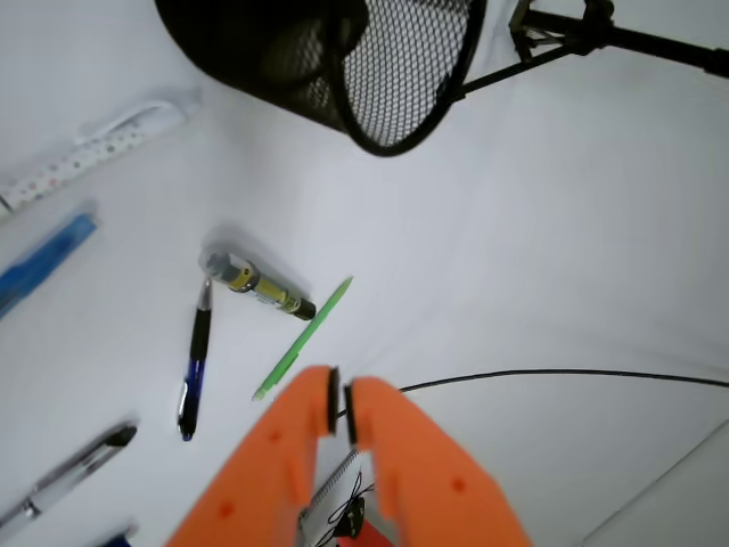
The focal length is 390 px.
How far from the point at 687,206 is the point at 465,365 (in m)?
0.409

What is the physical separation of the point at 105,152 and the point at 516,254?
54.2cm

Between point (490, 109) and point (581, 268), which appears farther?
point (581, 268)

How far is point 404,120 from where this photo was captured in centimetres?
17.5

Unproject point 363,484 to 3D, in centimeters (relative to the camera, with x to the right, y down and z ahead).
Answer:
(-3.0, 46.2, 88.1)

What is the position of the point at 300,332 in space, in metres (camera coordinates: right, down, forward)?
(-0.073, 0.049, 0.364)

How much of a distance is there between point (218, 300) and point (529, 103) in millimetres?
456

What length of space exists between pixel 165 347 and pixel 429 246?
362 mm

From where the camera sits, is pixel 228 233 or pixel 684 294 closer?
pixel 228 233

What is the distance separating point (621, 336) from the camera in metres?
0.568

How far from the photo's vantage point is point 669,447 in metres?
0.598

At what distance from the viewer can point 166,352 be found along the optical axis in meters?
0.245

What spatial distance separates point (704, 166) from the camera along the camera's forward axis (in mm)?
450

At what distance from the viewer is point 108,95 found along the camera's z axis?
158 millimetres

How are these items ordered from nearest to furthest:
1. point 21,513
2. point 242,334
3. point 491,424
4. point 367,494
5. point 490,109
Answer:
point 21,513 < point 242,334 < point 490,109 < point 491,424 < point 367,494

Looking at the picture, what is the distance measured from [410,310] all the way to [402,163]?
275 millimetres

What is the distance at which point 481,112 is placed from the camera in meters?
0.461

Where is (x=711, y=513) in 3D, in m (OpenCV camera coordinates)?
(0.529, 0.370, 0.601)

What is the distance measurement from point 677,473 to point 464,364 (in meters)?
0.361

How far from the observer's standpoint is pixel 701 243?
482 millimetres

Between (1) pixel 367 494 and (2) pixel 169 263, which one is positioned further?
(1) pixel 367 494

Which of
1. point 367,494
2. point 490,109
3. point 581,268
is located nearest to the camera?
point 490,109

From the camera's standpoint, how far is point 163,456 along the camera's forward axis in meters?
0.288
